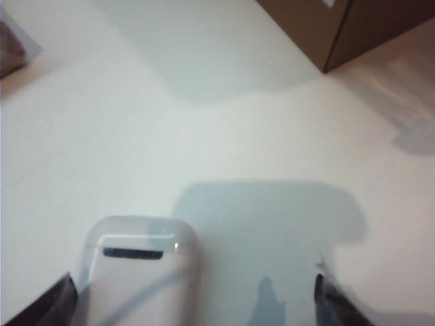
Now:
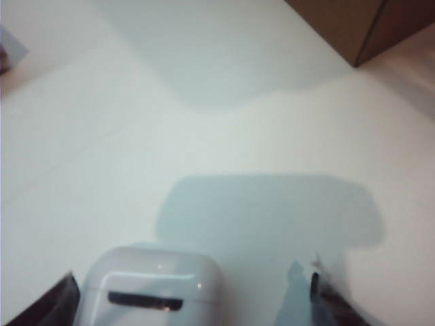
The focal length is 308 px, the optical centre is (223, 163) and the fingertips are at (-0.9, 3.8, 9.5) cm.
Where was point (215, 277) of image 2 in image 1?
[191, 236]
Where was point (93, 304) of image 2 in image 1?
[92, 258]
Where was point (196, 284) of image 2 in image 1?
[174, 241]
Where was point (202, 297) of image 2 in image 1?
[178, 251]
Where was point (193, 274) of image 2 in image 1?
[172, 234]
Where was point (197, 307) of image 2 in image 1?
[174, 256]
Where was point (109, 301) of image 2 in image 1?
[104, 255]
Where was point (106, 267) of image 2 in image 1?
[101, 231]
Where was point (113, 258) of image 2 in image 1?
[107, 224]
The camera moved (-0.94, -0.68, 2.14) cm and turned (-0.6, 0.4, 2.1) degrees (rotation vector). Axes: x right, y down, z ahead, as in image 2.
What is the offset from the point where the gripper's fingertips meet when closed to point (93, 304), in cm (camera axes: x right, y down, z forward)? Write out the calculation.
In image 1: (92, 258)
Lens distortion: small
Corrected for the turn = (92, 258) rotated by (0.6, -0.4, -2.1) degrees = (93, 260)
Parallax in y = 260 - 304 = -44 px
Pixels from centre = 260 - 163 = 97 px
Depth = (focal length * move down - pixels from centre * move ahead) / parallax = (308 * (-0.68) - 97 * 2.14) / (-44) = (-209.44 - 207.58) / (-44) = -417.02 / (-44) = 9.5 cm
Right of the camera = (x - centre x) * depth / focal length = (93 - 223) * 9.5 / 308 = -4.0 cm
Down from the camera = (y - centre y) * depth / focal length = (304 - 163) * 9.5 / 308 = 4.3 cm
Offset = (right, down, depth) - fingertips = (-4.0, 4.3, 9.5) - (-0.9, 3.8, 9.5) = (-3.1, 0.5, 0.0) cm
Between the fingers? maybe
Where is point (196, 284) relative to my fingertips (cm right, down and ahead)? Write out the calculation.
In image 1: (174, 241)
Lens distortion: small
Corrected for the turn = (174, 241) rotated by (0.6, -0.4, -2.1) degrees = (175, 239)
Parallax in y = 239 - 284 = -45 px
Pixels from centre = 239 - 163 = 76 px
Depth = (focal length * move down - pixels from centre * move ahead) / parallax = (308 * (-0.68) - 76 * 2.14) / (-45) = (-209.44 - 162.64) / (-45) = -372.08 / (-45) = 8.3 cm
Right of the camera = (x - centre x) * depth / focal length = (196 - 223) * 8.3 / 308 = -0.7 cm
Down from the camera = (y - centre y) * depth / focal length = (284 - 163) * 8.3 / 308 = 3.3 cm
Offset = (right, down, depth) - fingertips = (-0.7, 3.3, 8.3) - (-0.9, 3.8, 9.5) = (0.2, -0.5, -1.2) cm
Between the fingers? maybe
